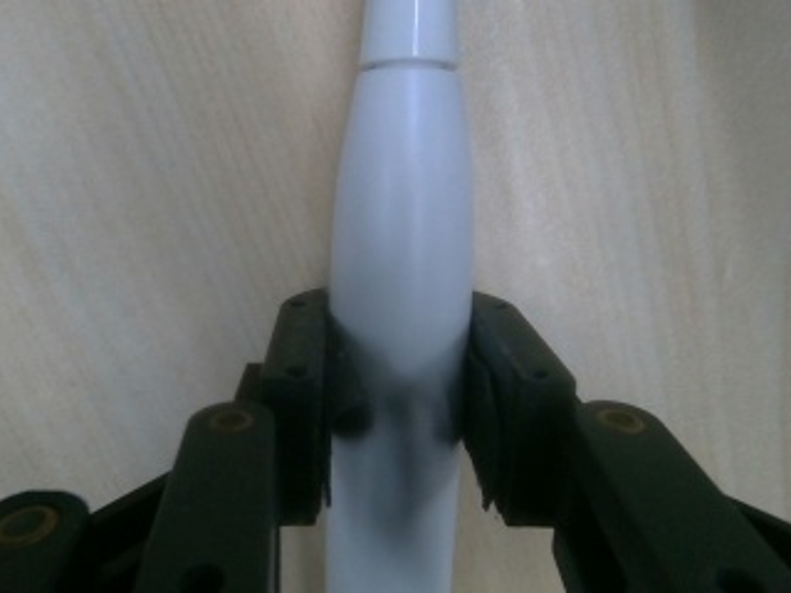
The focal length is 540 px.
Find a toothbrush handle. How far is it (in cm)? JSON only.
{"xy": [406, 208], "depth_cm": 7.6}
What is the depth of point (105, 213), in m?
0.105
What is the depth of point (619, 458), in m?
0.061
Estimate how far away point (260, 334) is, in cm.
11.3
